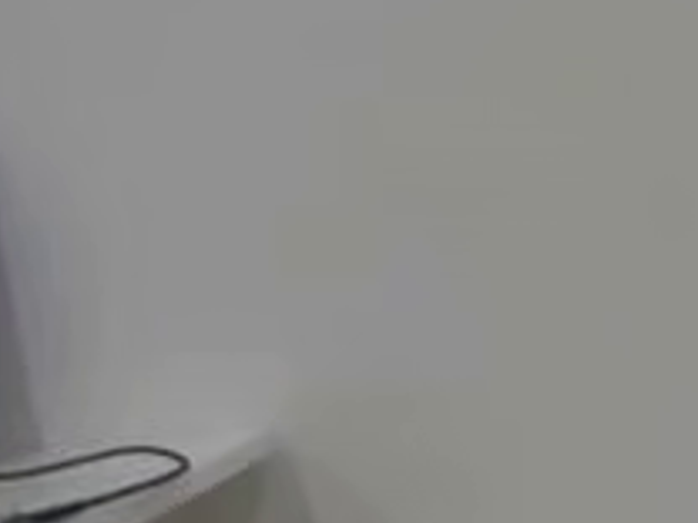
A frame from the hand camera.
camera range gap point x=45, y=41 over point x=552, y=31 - 16.2 cm.
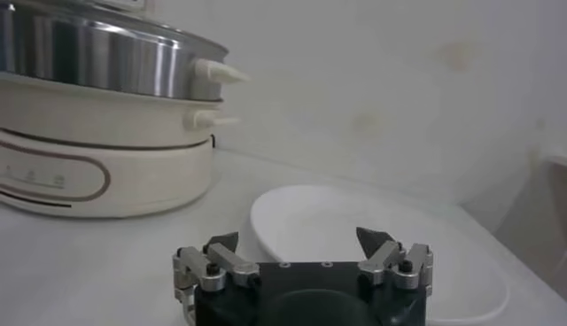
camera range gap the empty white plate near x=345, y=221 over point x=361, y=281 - 30.3 cm.
